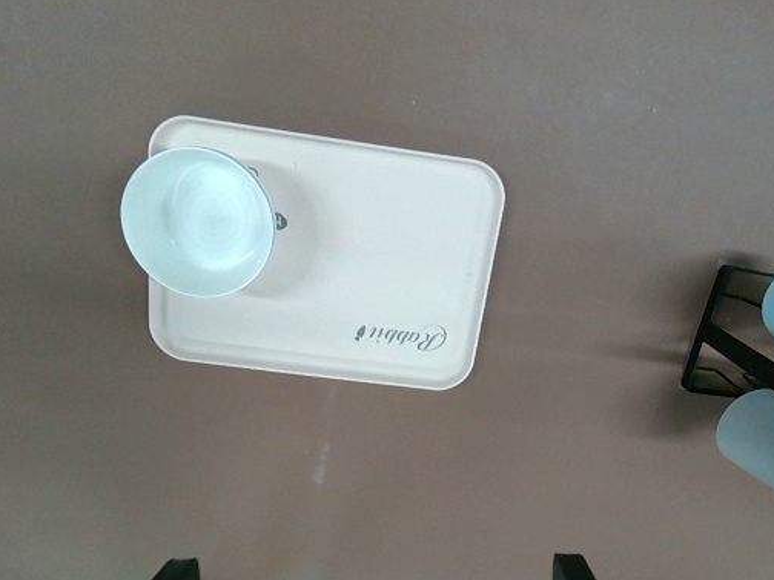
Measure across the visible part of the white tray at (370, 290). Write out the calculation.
Real size ≈ 22.1 cm
Opposite edges: (295, 374), (331, 140)
Size in pixels = √((331 - 295)² + (374 - 140)²) = 237 px
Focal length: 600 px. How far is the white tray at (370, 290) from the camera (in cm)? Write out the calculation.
Distance from the camera = focal length × real size / size in pixels = 600 × 22.1 / 237 = 55.9 cm
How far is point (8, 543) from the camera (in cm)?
63.8
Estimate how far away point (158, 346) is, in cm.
56.5
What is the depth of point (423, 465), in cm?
62.7
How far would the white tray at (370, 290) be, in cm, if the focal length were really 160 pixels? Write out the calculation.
Distance from the camera = focal length × real size / size in pixels = 160 × 22.1 / 237 = 14.9 cm
